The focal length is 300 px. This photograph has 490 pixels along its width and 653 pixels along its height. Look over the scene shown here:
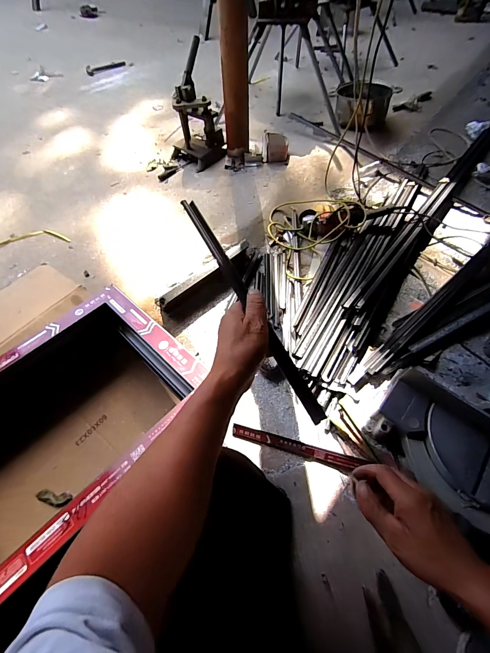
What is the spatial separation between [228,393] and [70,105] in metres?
2.52

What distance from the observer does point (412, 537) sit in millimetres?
333

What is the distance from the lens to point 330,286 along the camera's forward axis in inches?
40.70

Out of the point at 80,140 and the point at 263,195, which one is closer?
the point at 263,195

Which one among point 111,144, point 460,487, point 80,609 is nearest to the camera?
point 80,609

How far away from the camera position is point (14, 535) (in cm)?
68.2

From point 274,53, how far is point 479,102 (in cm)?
141.6

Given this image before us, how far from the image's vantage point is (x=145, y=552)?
9.76 inches

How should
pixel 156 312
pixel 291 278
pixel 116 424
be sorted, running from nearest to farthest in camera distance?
pixel 116 424 → pixel 156 312 → pixel 291 278

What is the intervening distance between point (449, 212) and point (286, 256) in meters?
0.78

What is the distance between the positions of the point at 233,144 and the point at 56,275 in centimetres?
97.0

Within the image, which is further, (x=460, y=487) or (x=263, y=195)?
(x=263, y=195)

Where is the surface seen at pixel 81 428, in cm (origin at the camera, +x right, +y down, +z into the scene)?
(-44.1, 27.5, 81.6)

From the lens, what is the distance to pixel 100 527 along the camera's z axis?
251 millimetres

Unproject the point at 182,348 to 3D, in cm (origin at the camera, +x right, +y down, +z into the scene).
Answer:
(-13.8, 4.9, 66.7)

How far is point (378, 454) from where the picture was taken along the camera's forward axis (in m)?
0.75

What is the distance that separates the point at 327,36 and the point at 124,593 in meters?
2.76

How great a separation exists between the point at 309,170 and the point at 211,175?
44.9 centimetres

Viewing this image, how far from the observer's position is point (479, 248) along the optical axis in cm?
115.5

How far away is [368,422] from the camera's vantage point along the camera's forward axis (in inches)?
30.77

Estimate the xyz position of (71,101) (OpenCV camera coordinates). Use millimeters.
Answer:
(-1159, -1504, 2021)

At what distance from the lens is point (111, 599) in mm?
221

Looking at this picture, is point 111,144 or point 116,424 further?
point 111,144
